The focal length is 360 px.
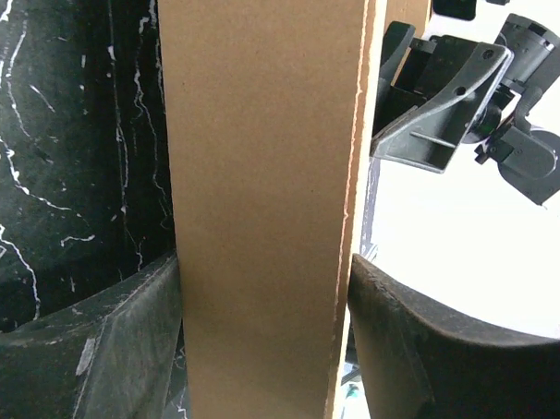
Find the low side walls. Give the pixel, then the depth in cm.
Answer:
[258, 194], 11.2 cm

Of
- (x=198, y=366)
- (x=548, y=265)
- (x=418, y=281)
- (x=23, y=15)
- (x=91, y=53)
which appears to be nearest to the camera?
(x=23, y=15)

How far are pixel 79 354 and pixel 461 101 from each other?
0.939 ft

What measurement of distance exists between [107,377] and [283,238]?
61 millimetres

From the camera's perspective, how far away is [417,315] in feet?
0.271

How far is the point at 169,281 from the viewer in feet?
0.393

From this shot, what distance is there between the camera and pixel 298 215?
111 millimetres

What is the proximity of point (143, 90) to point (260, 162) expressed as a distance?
0.227 feet

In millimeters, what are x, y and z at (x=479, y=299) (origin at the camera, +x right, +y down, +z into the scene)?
(397, 180, 725)

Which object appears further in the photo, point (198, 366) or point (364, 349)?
point (198, 366)

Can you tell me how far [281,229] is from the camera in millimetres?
114

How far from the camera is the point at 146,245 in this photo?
160 millimetres

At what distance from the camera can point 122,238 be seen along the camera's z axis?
14.7 centimetres

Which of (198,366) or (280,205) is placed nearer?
(280,205)

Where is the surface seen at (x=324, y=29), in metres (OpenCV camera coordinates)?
(0.011, -0.045, 0.092)

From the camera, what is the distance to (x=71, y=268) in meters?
0.127

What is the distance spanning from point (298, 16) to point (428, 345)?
83 mm

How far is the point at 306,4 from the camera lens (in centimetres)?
9.1
